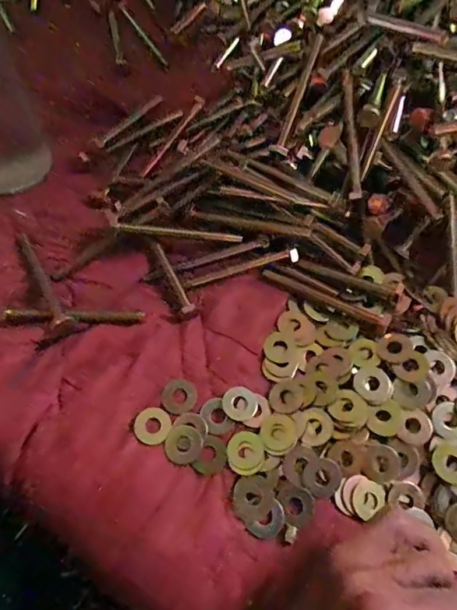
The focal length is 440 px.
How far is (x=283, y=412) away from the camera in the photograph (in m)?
0.302

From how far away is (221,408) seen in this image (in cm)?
30.4

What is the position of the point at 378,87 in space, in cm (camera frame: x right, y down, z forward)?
(11.9, -17.3, 34.9)

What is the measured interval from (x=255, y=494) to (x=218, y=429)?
47 mm

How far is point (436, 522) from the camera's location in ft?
0.923

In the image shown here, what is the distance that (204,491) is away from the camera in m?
0.283

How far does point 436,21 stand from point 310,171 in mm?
152

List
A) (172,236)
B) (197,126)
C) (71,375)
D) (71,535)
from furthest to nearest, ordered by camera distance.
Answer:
(197,126), (172,236), (71,375), (71,535)

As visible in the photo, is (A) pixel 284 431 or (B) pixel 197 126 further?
(B) pixel 197 126

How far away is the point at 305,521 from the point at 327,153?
0.282 m

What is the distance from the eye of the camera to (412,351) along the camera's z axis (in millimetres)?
312

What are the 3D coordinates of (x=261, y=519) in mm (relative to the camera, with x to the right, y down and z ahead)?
(21, 135, 277)

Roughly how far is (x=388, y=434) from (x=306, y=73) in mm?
294

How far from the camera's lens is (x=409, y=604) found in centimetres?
20.8

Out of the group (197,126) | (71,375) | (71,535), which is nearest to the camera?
(71,535)

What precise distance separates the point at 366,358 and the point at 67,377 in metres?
0.212

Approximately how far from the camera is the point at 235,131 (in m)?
0.407

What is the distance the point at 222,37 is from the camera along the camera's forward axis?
1.481ft

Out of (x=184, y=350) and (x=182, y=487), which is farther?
(x=184, y=350)

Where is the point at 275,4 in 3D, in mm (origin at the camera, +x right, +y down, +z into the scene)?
(48, -309, 452)

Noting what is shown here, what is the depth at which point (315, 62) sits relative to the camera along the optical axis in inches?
14.37

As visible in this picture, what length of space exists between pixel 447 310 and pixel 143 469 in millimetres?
251

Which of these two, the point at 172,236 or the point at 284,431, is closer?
the point at 284,431
